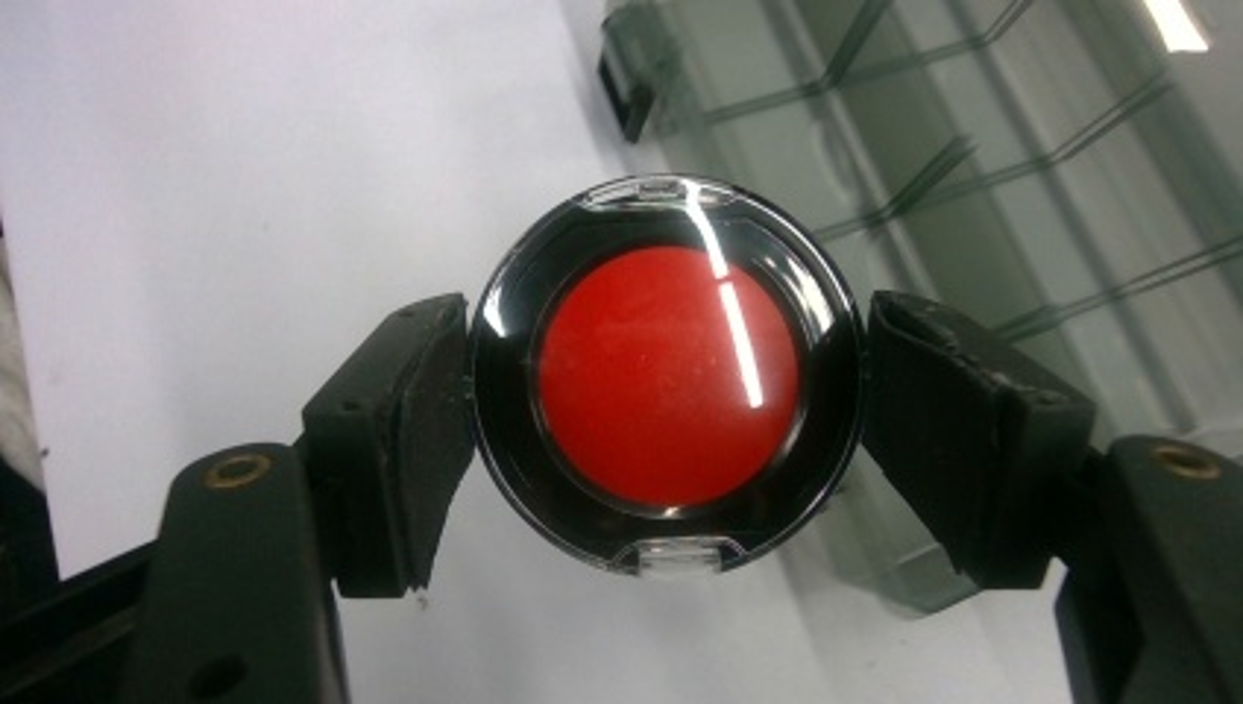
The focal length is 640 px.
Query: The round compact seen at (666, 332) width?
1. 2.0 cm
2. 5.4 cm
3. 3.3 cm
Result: 2
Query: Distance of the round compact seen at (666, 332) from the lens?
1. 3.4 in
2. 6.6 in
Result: 1
